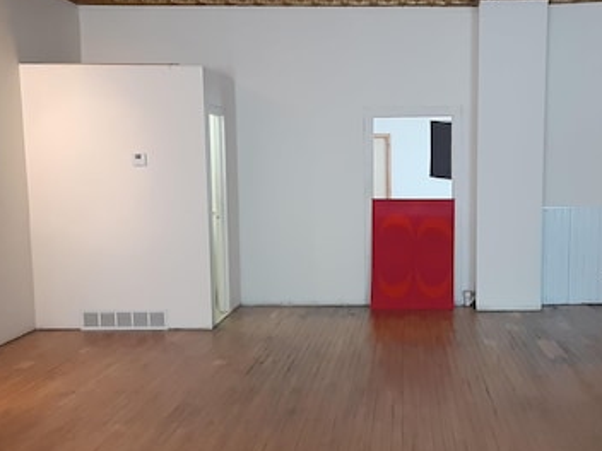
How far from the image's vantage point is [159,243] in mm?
7151

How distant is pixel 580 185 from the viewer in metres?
7.91

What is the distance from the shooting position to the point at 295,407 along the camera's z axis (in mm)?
4836

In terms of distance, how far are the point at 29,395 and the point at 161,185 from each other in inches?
96.0

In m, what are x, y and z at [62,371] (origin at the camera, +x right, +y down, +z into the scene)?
(-1.75, 1.09, 5.85)

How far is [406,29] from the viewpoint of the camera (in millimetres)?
8015

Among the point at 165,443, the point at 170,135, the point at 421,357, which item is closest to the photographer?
the point at 165,443

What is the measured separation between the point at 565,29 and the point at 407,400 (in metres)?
4.81

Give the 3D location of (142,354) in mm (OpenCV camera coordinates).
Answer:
(-1266, 1050, 6321)

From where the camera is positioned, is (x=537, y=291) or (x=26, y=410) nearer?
(x=26, y=410)

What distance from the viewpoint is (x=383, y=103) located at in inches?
318

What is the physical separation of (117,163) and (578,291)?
486 centimetres

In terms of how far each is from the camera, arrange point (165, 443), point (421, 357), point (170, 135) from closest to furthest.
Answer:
point (165, 443), point (421, 357), point (170, 135)

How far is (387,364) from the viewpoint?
5.78 metres

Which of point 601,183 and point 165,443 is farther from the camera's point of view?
point 601,183

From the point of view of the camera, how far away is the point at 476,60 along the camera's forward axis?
25.8ft

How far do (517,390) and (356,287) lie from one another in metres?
3.39

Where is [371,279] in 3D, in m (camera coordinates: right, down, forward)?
(0.76, 0.58, 8.14)

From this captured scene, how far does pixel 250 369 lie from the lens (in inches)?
228

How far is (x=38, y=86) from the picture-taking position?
7.14 meters

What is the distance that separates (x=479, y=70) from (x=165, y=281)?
3704mm

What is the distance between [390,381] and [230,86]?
4.03m

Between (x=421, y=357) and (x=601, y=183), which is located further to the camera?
(x=601, y=183)
